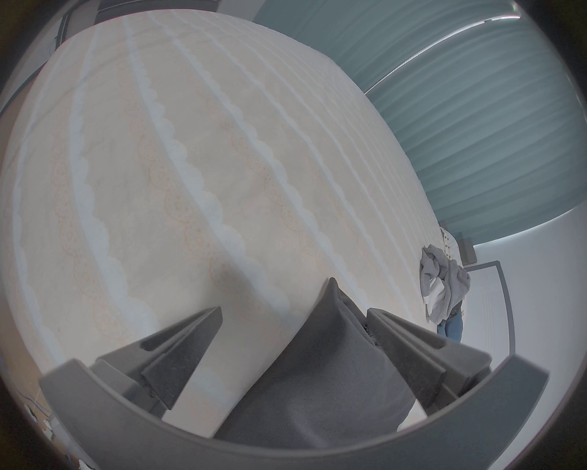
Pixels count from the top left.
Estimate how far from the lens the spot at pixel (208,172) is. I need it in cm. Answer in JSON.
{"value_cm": 11.2}
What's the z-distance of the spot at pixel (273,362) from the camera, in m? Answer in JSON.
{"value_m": 0.102}
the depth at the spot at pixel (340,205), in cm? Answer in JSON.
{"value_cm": 19.6}
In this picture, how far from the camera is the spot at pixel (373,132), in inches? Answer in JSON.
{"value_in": 17.7}
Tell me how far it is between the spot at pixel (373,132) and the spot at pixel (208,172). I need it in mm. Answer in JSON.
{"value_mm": 571}
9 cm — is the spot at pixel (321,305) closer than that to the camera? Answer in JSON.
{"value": false}
